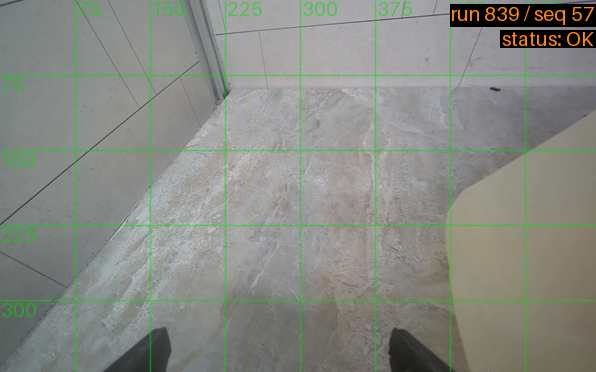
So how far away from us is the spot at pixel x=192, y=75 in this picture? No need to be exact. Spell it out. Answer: three hundred sixty-six millimetres
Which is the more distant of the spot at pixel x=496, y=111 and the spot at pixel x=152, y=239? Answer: the spot at pixel x=496, y=111
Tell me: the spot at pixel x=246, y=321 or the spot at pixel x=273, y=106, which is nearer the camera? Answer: the spot at pixel x=246, y=321
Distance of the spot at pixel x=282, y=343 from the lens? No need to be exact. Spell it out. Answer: one hundred forty-five millimetres
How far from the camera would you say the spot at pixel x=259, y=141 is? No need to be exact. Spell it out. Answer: two hundred ninety-nine millimetres
